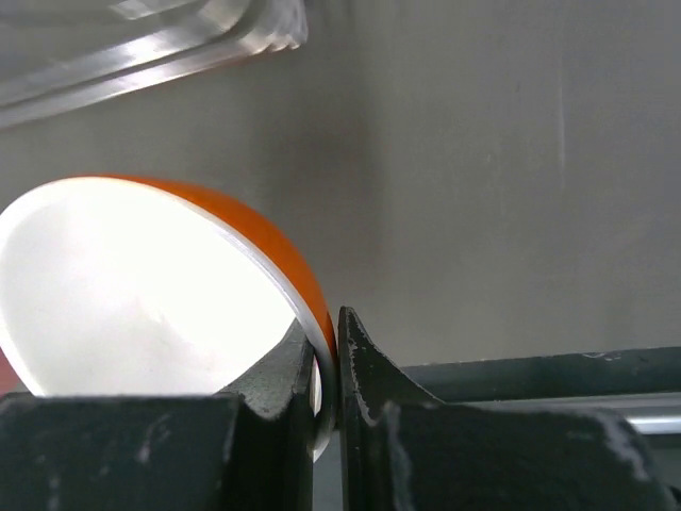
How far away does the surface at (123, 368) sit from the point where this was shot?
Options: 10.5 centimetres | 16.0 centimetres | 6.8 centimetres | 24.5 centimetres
16.0 centimetres
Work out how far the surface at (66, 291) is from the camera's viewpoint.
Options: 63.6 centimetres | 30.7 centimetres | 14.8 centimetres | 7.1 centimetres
14.8 centimetres
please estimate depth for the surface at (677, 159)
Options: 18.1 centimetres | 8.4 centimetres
18.1 centimetres
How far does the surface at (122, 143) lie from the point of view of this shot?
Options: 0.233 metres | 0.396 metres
0.233 metres
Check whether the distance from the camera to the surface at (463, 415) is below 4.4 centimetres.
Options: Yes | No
Yes
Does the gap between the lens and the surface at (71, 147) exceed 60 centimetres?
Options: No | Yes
No
